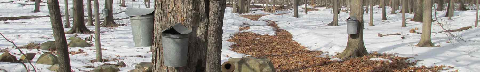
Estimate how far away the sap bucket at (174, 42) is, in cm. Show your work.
Edge pixels: (179, 22), (173, 67)
Physical size ≈ 35.3 cm
Size in pixels = √((179 − 173)² + (67 − 22)²) = 45 px
Focal length ≈ 340 px
Distance = focal length × physical size ÷ size in pixels = 340 × 35.3 ÷ 45 = 266.7 cm
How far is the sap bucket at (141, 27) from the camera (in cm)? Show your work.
Edge pixels: (139, 7), (139, 47)
Physical size ≈ 35.5 cm
Size in pixels = 47 − 7 = 40 px
Distance = focal length × physical size ÷ size in pixels = 340 × 35.5 ÷ 40 = 301.8 cm
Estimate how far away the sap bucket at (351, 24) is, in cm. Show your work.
Edge pixels: (352, 17), (352, 34)
Physical size ≈ 33.4 cm
Size in pixels = 34 − 17 = 17 px
Distance = focal length × physical size ÷ size in pixels = 340 × 33.4 ÷ 17 = 668.0 cm
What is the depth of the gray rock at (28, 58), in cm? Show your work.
Edge pixels: (18, 60), (36, 53)
Physical size ≈ 34.7 cm
Size in pixels = √((36 − 18)² + (60 − 53)²) = 19 px
Distance = focal length × physical size ÷ size in pixels = 340 × 34.7 ÷ 19 = 620.9 cm
